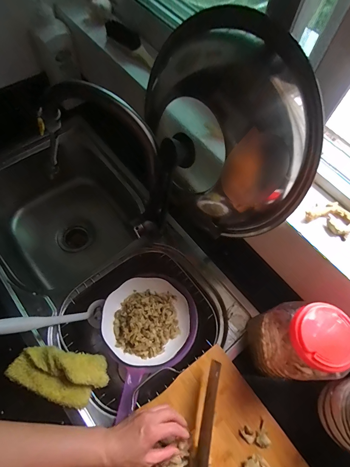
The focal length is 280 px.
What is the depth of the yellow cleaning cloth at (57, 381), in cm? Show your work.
Opposite edges: (7, 368), (106, 385)
Real span ≈ 18.9 cm
Span in pixels = sqrt((106 - 7)^2 + (385 - 368)^2) = 100 px
Distance from the camera = focal length * real span / span in pixels = 280 * 18.9 / 100 = 52.9 cm
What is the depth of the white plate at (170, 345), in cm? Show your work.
Opposite edges: (146, 277), (146, 366)
Real span ≈ 19.5 cm
Span in pixels = 366 - 277 = 89 px
Distance from the camera = focal length * real span / span in pixels = 280 * 19.5 / 89 = 61.3 cm
